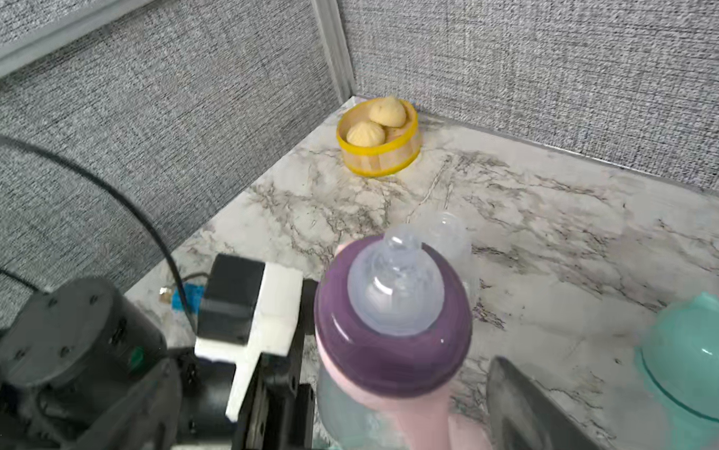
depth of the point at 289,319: 166 mm
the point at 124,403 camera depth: 78 mm
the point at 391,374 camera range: 129 mm
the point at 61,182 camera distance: 561 mm
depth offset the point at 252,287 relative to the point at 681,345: -109 mm
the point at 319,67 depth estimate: 869 mm
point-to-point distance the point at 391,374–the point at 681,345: 261 mm
